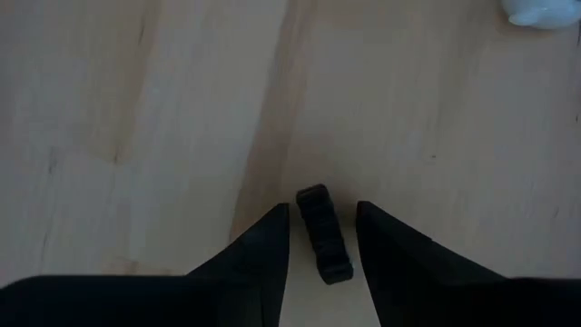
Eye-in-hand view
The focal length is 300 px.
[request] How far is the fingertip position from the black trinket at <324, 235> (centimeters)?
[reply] Looks like 1.0 centimeters.
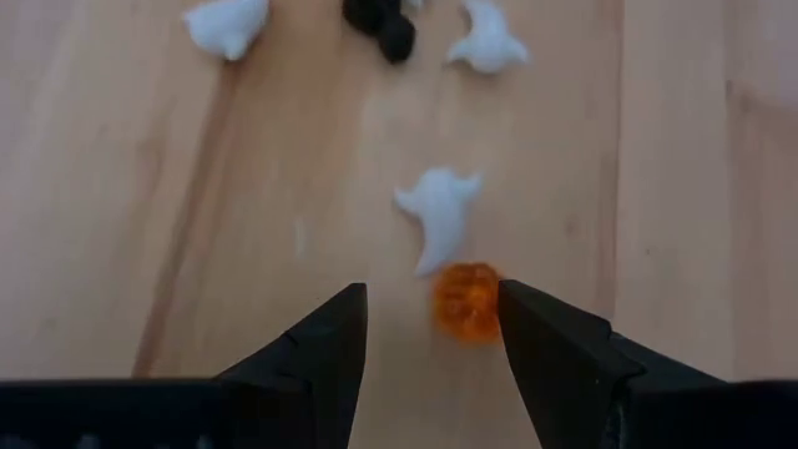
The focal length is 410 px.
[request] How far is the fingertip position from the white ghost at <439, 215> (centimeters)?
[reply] Looks like 2.7 centimeters.
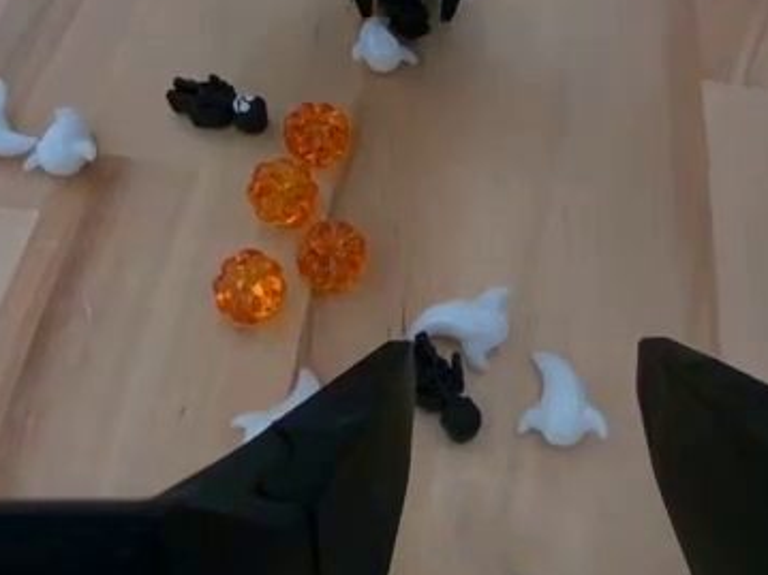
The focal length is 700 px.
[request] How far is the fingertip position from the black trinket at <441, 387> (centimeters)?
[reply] Looks like 10.3 centimeters.
